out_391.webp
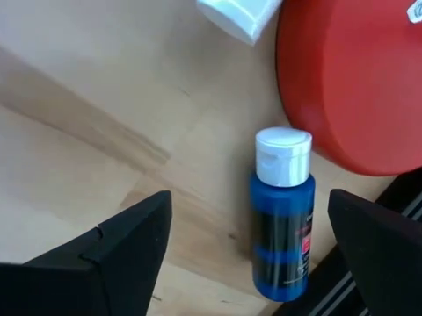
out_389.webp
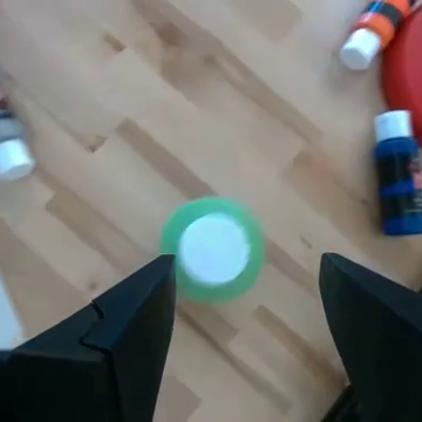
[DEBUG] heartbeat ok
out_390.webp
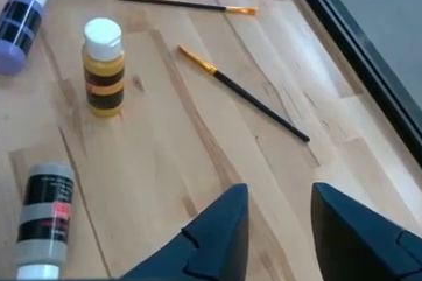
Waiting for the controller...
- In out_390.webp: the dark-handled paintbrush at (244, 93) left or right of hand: Left
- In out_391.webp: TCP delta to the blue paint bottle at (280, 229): 15 mm right / 31 mm down / 28 mm forward
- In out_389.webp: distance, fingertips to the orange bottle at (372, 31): 280 mm
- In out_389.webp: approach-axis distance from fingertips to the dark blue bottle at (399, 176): 189 mm
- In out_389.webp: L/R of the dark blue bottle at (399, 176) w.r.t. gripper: Right
